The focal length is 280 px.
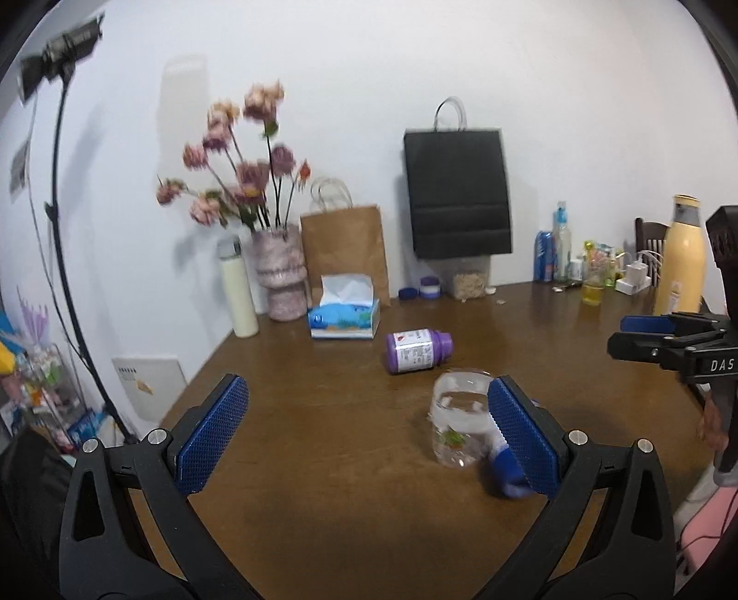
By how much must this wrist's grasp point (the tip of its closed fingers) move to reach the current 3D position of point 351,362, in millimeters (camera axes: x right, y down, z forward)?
(-26, 86, 358)

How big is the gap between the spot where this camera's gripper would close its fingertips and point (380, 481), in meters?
0.197

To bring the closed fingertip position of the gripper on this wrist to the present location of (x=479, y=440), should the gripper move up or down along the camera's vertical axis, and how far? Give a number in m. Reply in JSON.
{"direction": "down", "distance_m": 0.103}

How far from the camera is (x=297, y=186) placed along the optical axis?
28.18 inches

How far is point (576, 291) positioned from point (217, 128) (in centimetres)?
102.9

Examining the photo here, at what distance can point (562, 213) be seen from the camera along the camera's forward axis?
0.728m

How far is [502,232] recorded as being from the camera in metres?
0.638

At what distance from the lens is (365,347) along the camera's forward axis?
0.542 m

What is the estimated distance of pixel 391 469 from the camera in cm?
26.1

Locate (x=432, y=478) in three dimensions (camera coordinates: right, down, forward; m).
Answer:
(0.068, 0.189, 0.241)

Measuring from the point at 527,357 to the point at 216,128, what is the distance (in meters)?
0.739

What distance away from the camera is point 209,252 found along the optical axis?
75.4 cm

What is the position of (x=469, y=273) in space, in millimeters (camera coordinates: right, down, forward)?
(271, -53, 717)

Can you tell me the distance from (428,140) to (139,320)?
1105 millimetres

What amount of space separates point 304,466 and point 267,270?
48.8 cm

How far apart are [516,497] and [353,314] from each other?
0.442 m

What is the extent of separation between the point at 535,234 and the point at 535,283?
157 mm

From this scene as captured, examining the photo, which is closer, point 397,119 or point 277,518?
point 277,518

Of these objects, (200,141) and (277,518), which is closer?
(277,518)

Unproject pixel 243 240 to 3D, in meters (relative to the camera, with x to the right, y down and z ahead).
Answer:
(-0.343, -0.147, 0.732)

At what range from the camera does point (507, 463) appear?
0.633 feet

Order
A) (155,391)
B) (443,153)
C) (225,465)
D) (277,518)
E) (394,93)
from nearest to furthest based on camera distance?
(277,518) → (225,465) → (443,153) → (394,93) → (155,391)

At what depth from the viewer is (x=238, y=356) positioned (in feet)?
1.762

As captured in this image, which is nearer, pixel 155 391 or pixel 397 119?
pixel 397 119

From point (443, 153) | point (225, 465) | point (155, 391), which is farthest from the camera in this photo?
point (155, 391)

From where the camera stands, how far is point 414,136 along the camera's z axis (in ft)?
1.944

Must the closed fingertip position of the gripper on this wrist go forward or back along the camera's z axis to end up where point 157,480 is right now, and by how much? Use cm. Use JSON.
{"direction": "back", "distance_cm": 8.4}
